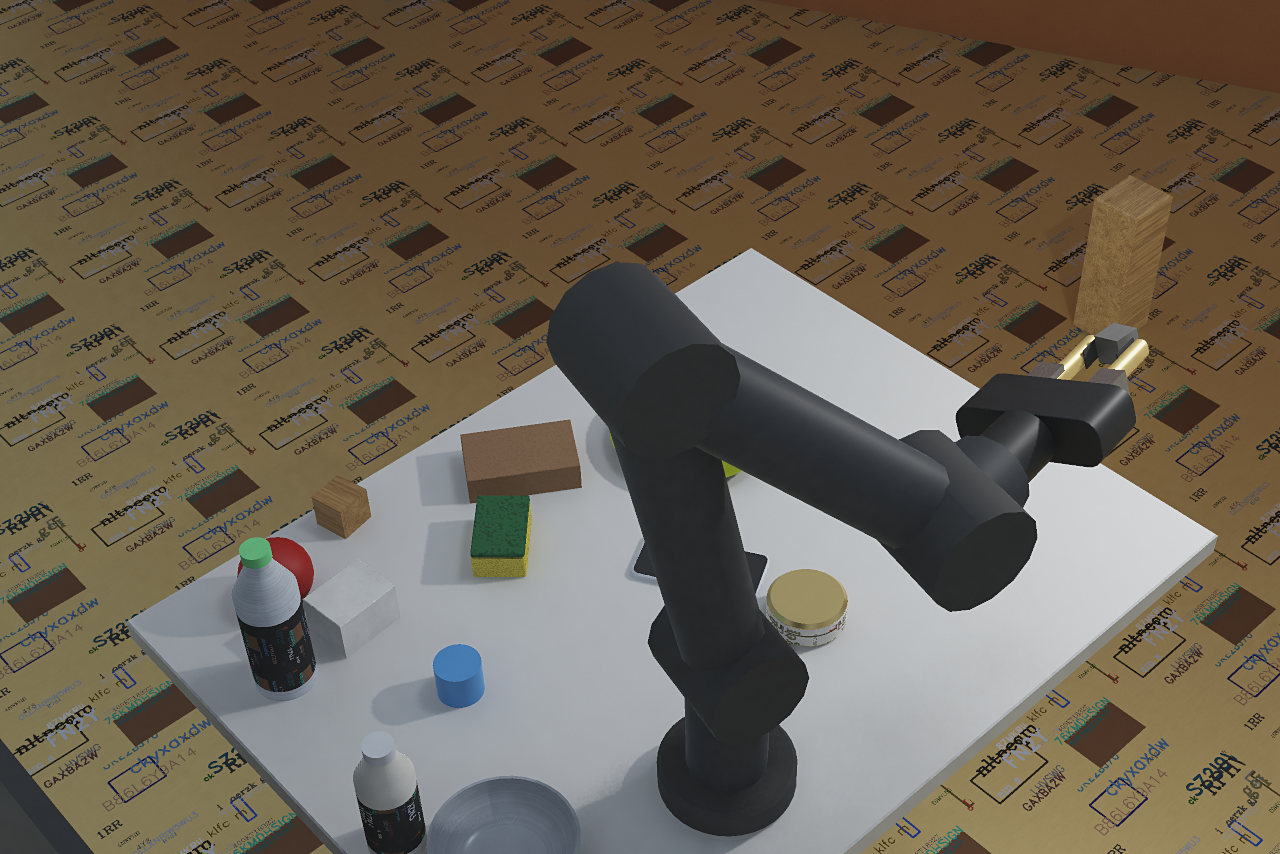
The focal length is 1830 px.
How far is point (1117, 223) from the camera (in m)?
3.296
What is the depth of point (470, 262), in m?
3.713
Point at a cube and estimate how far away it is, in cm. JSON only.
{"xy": [1113, 341], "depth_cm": 166.8}
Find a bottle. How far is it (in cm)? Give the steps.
Pixel: (389, 798)
Endpoints: (357, 800), (417, 788)
Size in the image = √((417 - 357)² + (800 - 788)²) = 61 px
Actual size ≈ 5.6 cm
Distance = focal length × actual size / size in the image = 1830 × 5.6 / 61 = 168.0 cm
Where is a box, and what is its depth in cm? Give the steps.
Pixel: (521, 460)
Endpoints: (465, 469), (577, 453)
Size in the image = √((577 - 465)² + (469 - 453)²) = 113 px
Actual size ≈ 12.8 cm
Distance = focal length × actual size / size in the image = 1830 × 12.8 / 113 = 207.3 cm
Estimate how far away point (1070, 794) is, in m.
2.722
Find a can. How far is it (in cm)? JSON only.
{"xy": [807, 607], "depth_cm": 190.6}
